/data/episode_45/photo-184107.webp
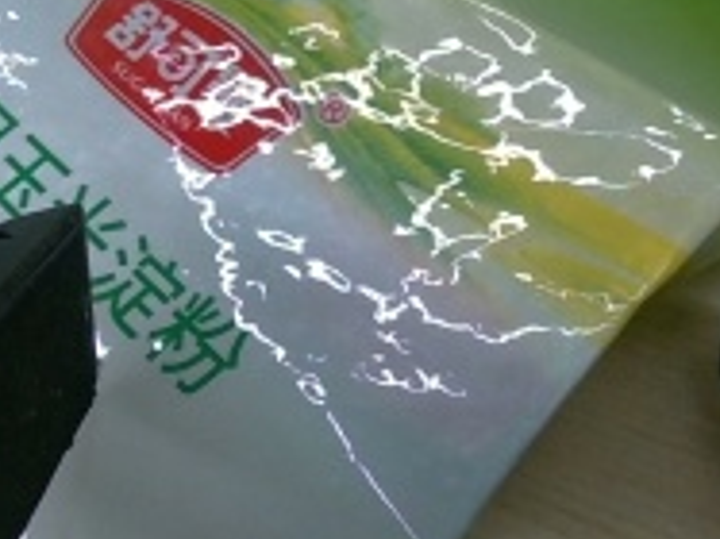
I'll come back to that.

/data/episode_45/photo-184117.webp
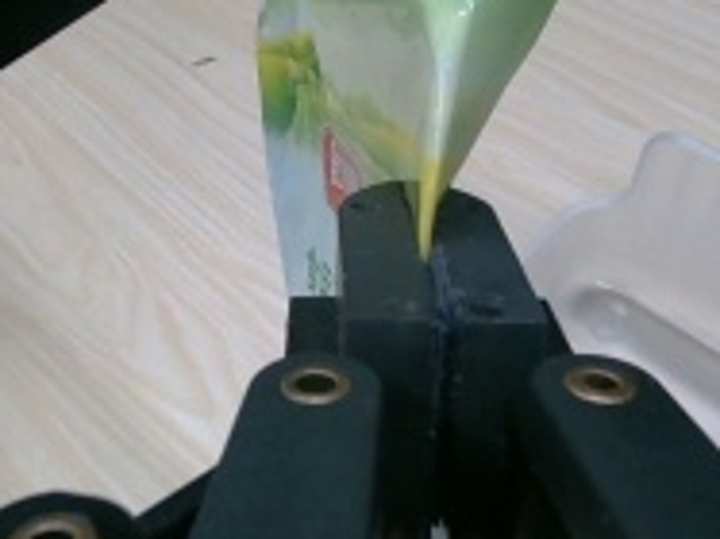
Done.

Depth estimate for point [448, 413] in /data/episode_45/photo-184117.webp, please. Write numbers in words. Eight centimetres
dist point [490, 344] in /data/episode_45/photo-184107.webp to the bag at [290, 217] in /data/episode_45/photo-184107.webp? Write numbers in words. Three centimetres
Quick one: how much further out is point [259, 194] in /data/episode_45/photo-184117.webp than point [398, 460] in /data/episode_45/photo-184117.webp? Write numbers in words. Thirty-four centimetres
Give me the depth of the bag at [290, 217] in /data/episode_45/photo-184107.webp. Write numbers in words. Eleven centimetres
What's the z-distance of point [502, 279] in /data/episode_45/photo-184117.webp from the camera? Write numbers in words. Nine centimetres
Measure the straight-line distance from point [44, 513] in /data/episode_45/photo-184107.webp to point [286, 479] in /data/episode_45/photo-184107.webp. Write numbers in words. Three centimetres
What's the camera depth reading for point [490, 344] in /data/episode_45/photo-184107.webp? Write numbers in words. Ten centimetres
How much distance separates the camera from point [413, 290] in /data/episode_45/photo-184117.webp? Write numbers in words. Eight centimetres
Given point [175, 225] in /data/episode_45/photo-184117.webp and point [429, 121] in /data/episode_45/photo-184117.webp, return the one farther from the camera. Point [175, 225] in /data/episode_45/photo-184117.webp
